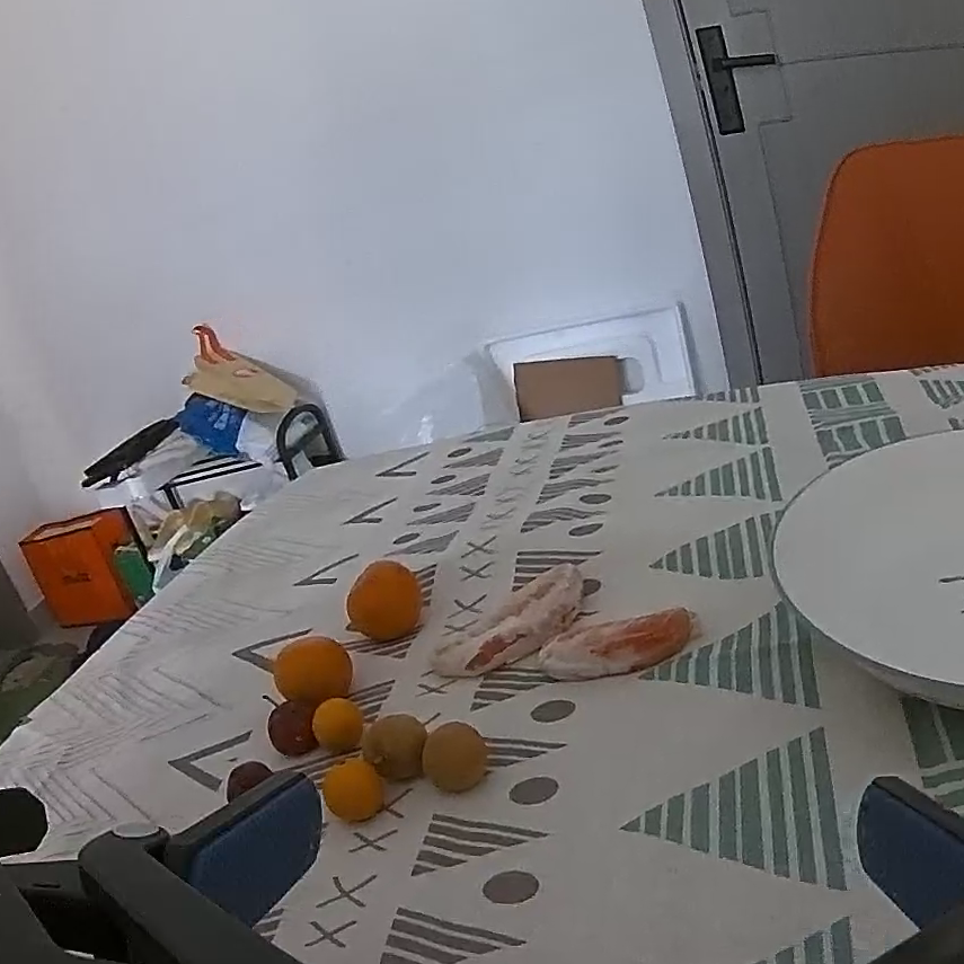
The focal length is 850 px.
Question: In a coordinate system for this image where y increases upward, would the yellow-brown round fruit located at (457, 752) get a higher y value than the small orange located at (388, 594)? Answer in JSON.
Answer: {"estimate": "no"}

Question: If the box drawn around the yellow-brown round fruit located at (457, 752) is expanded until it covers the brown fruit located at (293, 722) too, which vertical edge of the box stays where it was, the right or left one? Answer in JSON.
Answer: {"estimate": "right"}

